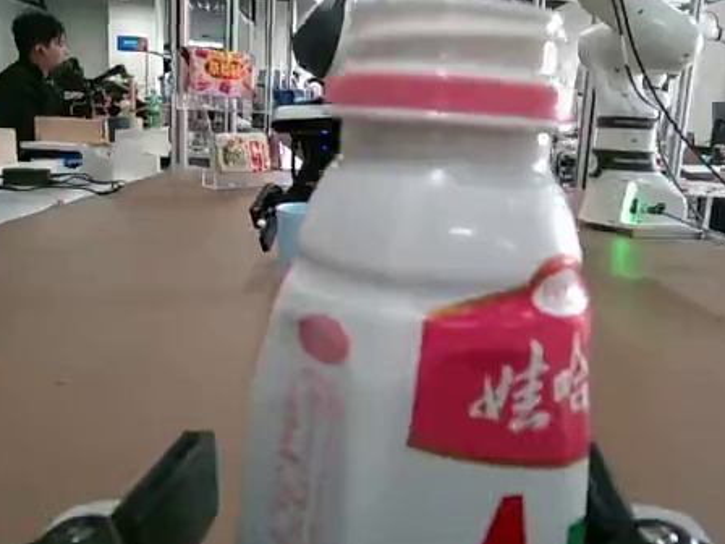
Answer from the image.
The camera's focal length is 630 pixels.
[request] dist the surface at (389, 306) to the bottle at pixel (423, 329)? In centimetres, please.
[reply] 0.6 centimetres
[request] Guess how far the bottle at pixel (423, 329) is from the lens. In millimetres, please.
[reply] 85 millimetres
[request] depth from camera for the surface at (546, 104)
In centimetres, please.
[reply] 8.8 centimetres
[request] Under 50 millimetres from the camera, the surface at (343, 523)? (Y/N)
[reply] N
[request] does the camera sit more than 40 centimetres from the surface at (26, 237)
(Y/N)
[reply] Y
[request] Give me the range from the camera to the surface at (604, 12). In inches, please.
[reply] 39.4 inches
